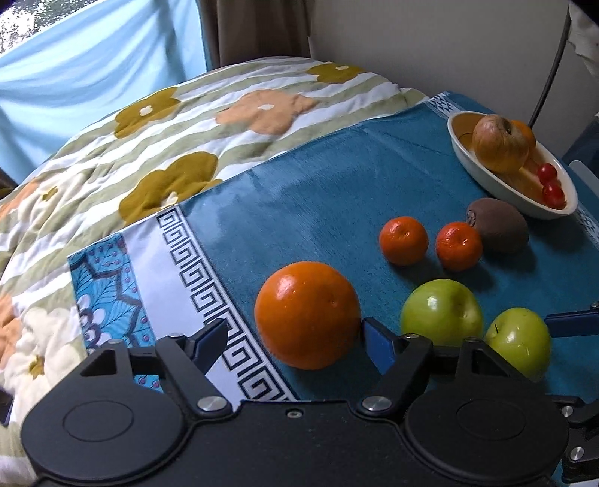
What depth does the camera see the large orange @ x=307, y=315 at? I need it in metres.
0.128m
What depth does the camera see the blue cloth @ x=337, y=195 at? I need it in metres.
0.252m
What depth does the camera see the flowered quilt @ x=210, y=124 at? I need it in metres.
0.699m
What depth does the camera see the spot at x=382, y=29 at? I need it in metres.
0.821m
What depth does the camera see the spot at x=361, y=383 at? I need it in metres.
0.160m
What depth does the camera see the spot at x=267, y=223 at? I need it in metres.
0.237m
